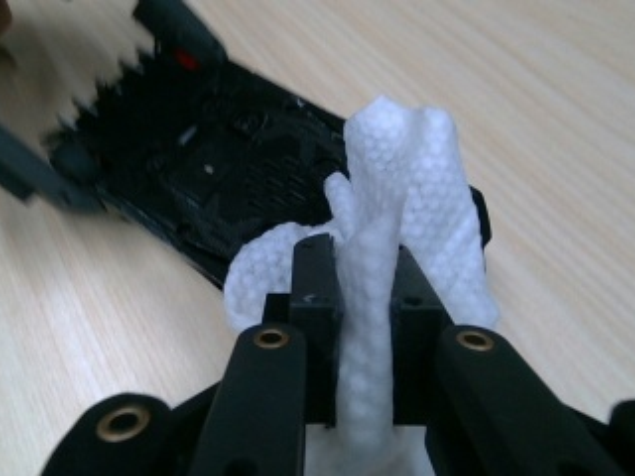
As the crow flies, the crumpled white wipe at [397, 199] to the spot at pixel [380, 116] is 1.0 inches.
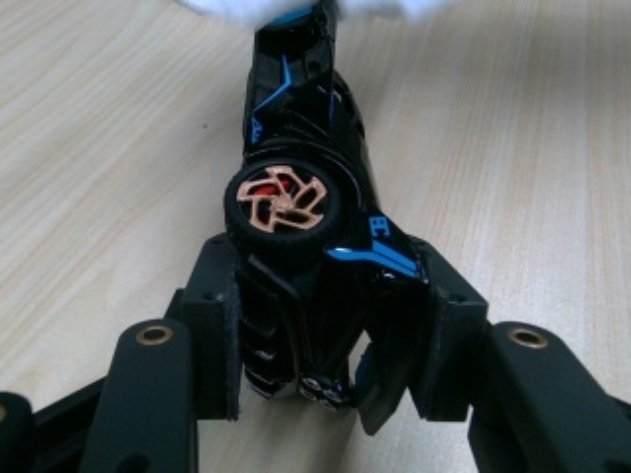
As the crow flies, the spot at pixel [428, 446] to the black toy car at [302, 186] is 3.1 inches.
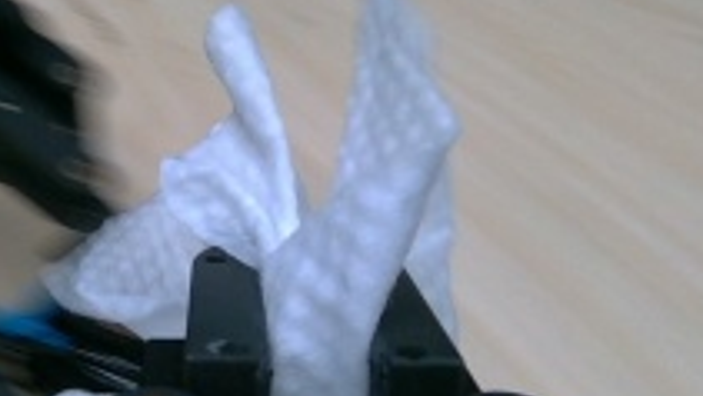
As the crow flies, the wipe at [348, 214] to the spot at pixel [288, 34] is 9.3 inches.
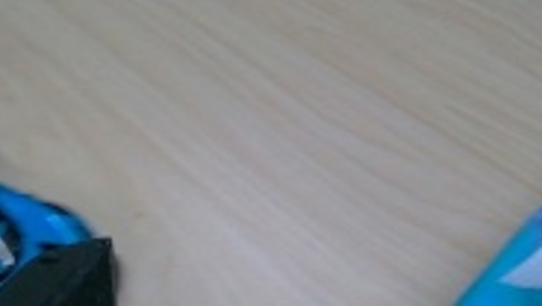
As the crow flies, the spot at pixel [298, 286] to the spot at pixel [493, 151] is 5.2 inches.
